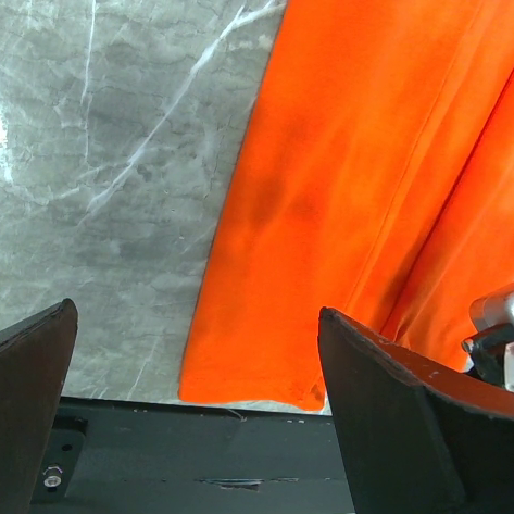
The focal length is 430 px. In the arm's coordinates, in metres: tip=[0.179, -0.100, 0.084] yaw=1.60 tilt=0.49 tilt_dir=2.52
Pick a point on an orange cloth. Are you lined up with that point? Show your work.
Orange cloth: at (381, 91)
Spot straight below the gripper: (154, 227)
Error right in the image ≈ 0.114 m
Error up in the image ≈ 0.064 m
Image right, in the arm's axes = (cos(yaw), sin(yaw)) = (cos(1.60), sin(1.60)) = (-0.029, 1.000)
Image up, in the arm's axes = (-sin(yaw), cos(yaw)) = (-1.000, -0.029)
Move = error right · image right + error up · image up = 0.114 · (-0.029, 1.000) + 0.064 · (-1.000, -0.029) = (-0.067, 0.112) m
New position = tip + move = (0.179, -0.100) + (-0.067, 0.112) = (0.112, 0.012) m
Distance to move = √((-0.067)² + 0.112²) = 0.131 m
Lined up (within 0.02 m)? 0.131 ≥ 0.02, so no
